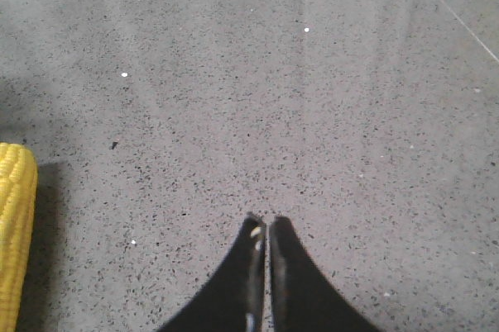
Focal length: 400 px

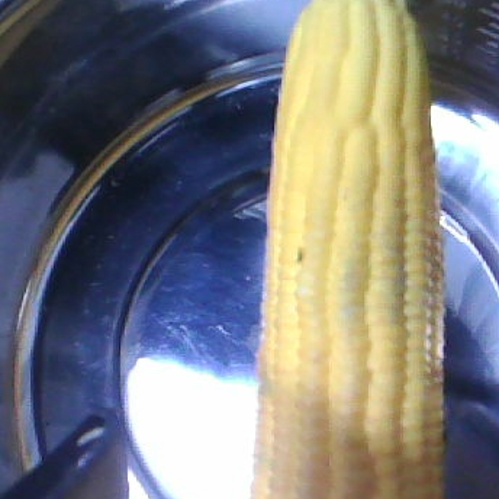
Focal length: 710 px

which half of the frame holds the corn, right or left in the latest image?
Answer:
right
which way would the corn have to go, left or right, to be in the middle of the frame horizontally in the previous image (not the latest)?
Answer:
right
